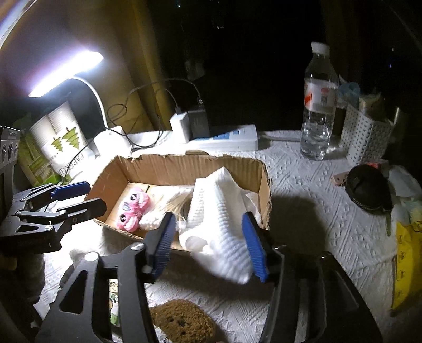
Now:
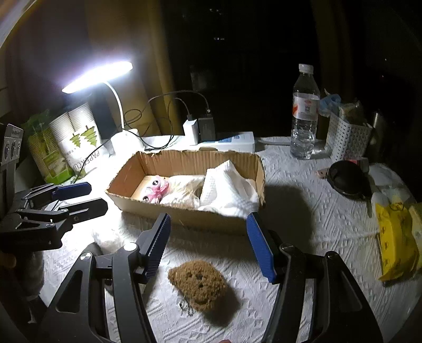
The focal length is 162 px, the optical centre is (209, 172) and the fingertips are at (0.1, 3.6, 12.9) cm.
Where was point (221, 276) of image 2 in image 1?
[208, 322]
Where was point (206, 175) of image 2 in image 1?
[195, 186]
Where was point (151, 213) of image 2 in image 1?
[131, 234]
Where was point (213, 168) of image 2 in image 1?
[203, 178]
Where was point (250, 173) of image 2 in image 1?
[251, 184]
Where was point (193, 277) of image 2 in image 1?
[175, 323]
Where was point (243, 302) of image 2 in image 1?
out of view
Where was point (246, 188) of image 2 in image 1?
[246, 205]
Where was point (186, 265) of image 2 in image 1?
[166, 307]
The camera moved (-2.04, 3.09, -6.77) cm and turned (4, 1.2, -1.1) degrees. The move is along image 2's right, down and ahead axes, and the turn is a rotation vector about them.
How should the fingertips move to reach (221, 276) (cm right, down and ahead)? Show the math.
Match in image 1: (208, 322)
Lens distortion: too large to triangulate
Estimated depth ≈ 16.4 cm
Right of the camera ≈ 1.4 cm
Down from the camera ≈ 12.4 cm
From the fingertips = (right, down, depth) - fingertips = (1.4, 12.4, 16.4) - (0.1, 3.6, 12.9) = (1.3, 8.8, 3.5) cm
Between the fingers? no
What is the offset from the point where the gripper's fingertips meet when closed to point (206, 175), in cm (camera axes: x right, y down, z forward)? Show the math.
Match in image 1: (195, 186)
Lens distortion: small
Corrected for the turn = (195, 186) rotated by (-4, -1.2, 1.1) degrees = (191, 197)
Parallax in y = 197 - 175 = 22 px
Pixels from centre = 197 - 172 = 25 px
Depth = (focal length × move down - pixels from centre × move ahead) / parallax = (162 × 3.09 - 25 × (-6.77)) / 22 = (500.58 - (-169.25)) / 22 = 669.83 / 22 = 30.4 cm
Right of the camera = (x - centre x) × depth / focal length = (206 - 209) × 30.4 / 162 = -0.6 cm
Down from the camera = (y - centre y) × depth / focal length = (175 - 172) × 30.4 / 162 = 0.6 cm
From the fingertips = (right, down, depth) - fingertips = (-0.6, 0.6, 30.4) - (0.1, 3.6, 12.9) = (-0.7, -3.0, 17.5) cm
Between the fingers? no
